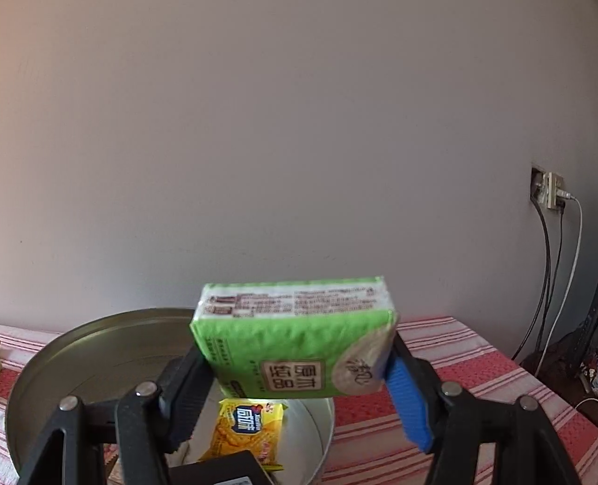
Q1. At which pixel can you see the yellow snack packet, and how far away, in cm?
A1. (247, 430), 17.7 centimetres

Q2. What's the depth of the smaller green tissue pack at (294, 336) in this frame? Answer in a sentence.
A2. Relative to the camera, the smaller green tissue pack at (294, 336) sits at a depth of 8.3 centimetres.

Q3. Next, the distance between the spot at pixel (287, 411) and the spot at pixel (489, 189). Answer in a sentence.
A3. The spot at pixel (287, 411) and the spot at pixel (489, 189) are 44.9 centimetres apart.

